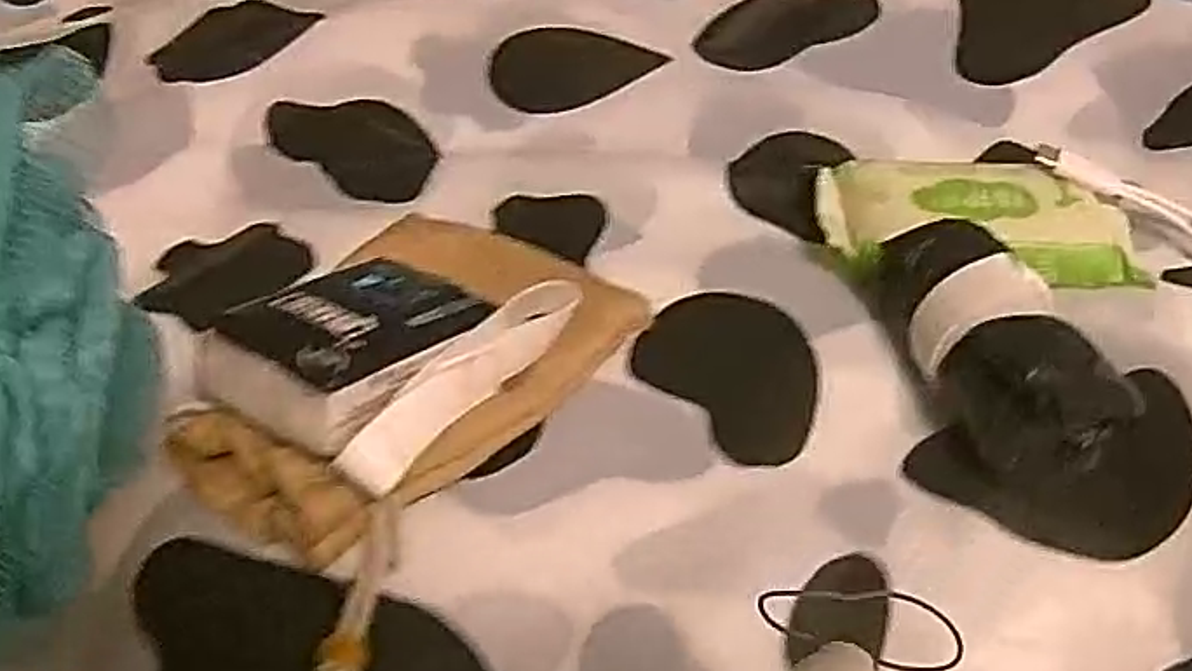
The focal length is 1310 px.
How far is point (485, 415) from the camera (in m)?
0.343
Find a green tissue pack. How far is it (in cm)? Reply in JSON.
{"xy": [866, 201], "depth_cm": 41.9}
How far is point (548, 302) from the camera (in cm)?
36.1
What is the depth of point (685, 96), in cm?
47.9
